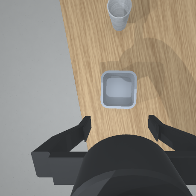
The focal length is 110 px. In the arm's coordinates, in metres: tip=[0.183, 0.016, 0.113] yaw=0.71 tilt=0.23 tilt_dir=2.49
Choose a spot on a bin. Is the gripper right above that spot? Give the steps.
Bin: pixel (119, 89)
Where the gripper would land: (119, 107)
Offset right in the picture ~ -0.001 m
Offset up in the picture ~ 0.059 m
Picture right, in the arm's axes = (cos(yaw), sin(yaw)) = (cos(0.71), sin(0.71)) = (0.758, 0.652)
Picture up, in the arm's axes = (-sin(yaw), cos(yaw)) = (-0.652, 0.758)
Move = offset right * picture right + offset up * picture up = -0.001 * (0.758, 0.652) + 0.059 * (-0.652, 0.758) = (-0.039, 0.044) m
New position = tip + move = (0.183, 0.016) + (-0.039, 0.044) = (0.144, 0.060) m
Distance to move = sqrt((-0.039)**2 + 0.044**2) = 0.059 m
Lined up (within 0.02 m)? 0.059 >= 0.02, so no
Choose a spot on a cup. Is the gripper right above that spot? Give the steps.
Cup: pixel (119, 11)
Where the gripper would land: (119, 107)
Offset right in the picture ~ 0.004 m
Offset up in the picture ~ 0.319 m
Picture right, in the arm's axes = (cos(yaw), sin(yaw)) = (cos(0.71), sin(0.71)) = (0.758, 0.652)
Picture up, in the arm's axes = (-sin(yaw), cos(yaw)) = (-0.652, 0.758)
Move = offset right * picture right + offset up * picture up = 0.004 * (0.758, 0.652) + 0.319 * (-0.652, 0.758) = (-0.205, 0.244) m
New position = tip + move = (0.183, 0.016) + (-0.205, 0.244) = (-0.022, 0.260) m
Distance to move = sqrt((-0.205)**2 + 0.244**2) = 0.319 m
Lined up (within 0.02 m)? 0.319 >= 0.02, so no
